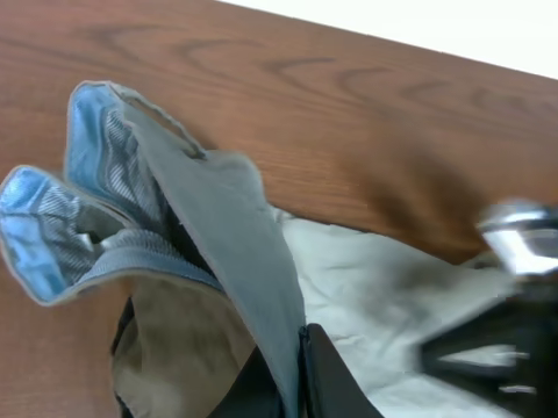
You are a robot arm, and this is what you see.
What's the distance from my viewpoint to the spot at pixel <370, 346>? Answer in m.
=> The spot at pixel <370, 346> sits about 0.355 meters away.
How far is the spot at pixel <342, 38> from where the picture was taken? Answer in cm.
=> 53.5 centimeters, roughly.
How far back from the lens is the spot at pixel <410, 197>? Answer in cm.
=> I'd estimate 45.1 centimeters.
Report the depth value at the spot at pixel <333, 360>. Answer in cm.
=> I'd estimate 7.3 centimeters.
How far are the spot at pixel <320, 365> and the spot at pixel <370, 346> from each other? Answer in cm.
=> I'd say 31.1 centimeters.
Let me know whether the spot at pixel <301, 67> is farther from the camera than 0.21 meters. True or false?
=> True.
